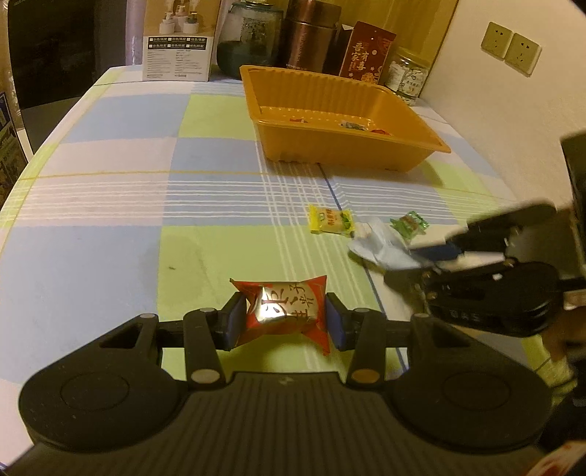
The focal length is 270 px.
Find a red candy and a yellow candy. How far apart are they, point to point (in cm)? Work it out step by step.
Red candy: pixel (284, 309), depth ≈ 13.5 cm
Yellow candy: pixel (332, 219), depth ≈ 25.4 cm
Difference in the image plane ≈ 6.8 cm
Depth difference = 25.4 - 13.5 = 11.9 cm
Distance = √(difference in the image plane² + depth difference²) = √(6.8² + 11.9²) = 13.7 cm
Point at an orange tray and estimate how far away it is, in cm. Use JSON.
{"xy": [366, 154], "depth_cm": 31.1}
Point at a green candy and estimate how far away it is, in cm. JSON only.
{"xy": [408, 224], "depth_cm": 26.6}
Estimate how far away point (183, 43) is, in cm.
37.3
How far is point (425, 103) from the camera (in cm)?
66.5
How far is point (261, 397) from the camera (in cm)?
5.3
